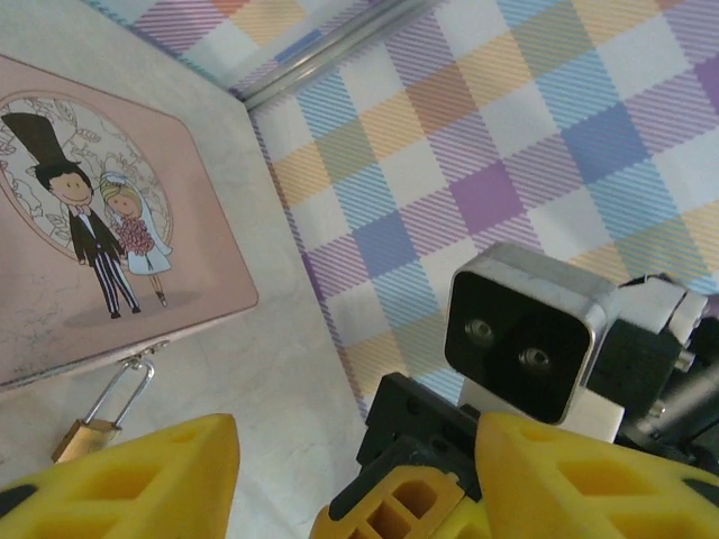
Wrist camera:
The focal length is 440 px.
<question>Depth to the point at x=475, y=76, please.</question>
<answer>It's roughly 680 mm from the lens.</answer>
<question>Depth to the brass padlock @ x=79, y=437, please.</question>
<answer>It's roughly 258 mm from the lens.</answer>
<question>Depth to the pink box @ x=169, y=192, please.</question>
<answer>It's roughly 323 mm from the lens.</answer>
